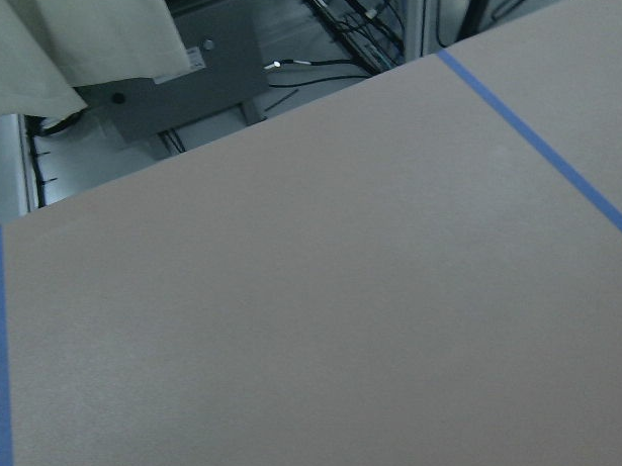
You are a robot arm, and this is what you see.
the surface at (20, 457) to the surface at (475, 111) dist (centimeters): 38.4
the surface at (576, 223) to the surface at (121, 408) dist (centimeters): 30.9
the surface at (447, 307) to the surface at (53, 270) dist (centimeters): 27.7
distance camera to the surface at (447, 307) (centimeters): 28.8
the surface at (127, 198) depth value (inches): 14.3
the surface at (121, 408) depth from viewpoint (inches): 11.2
